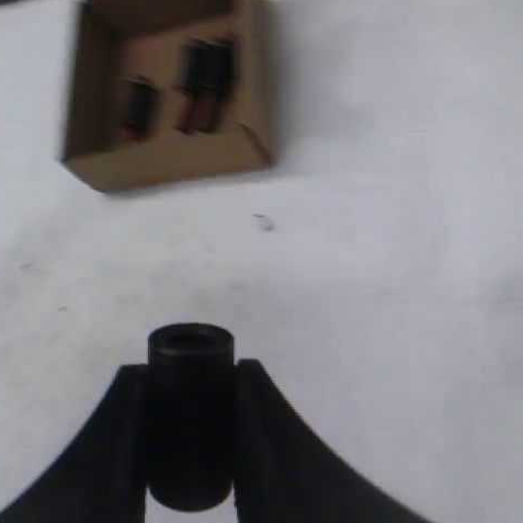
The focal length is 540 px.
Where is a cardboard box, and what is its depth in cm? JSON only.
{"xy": [131, 35], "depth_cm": 47.9}
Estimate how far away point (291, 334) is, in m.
0.339
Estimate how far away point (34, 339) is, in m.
0.464
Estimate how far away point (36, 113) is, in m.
0.574
